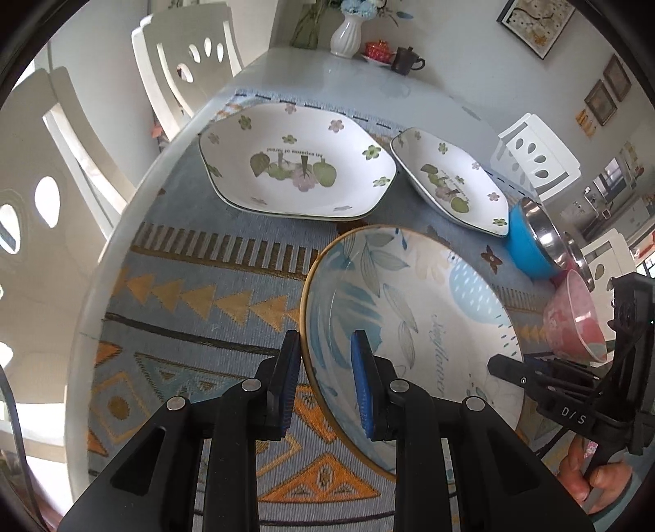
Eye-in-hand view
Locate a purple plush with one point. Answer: The camera can't see the purple plush from here.
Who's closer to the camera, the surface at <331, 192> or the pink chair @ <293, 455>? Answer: I can't spot any pink chair.
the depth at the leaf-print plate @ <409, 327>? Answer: 18.3 cm
